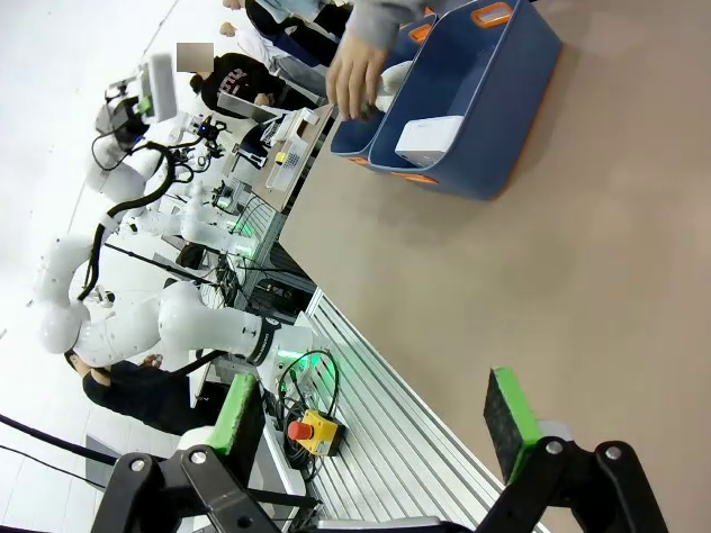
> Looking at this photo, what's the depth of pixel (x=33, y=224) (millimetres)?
About 3862 millimetres.
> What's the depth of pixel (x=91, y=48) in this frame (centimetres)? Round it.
About 391 centimetres.
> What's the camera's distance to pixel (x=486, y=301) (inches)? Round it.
About 16 inches.
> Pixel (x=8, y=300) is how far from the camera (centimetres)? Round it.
About 353 centimetres.
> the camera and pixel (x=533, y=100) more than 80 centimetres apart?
Nope.
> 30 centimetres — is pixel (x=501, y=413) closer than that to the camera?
Yep.
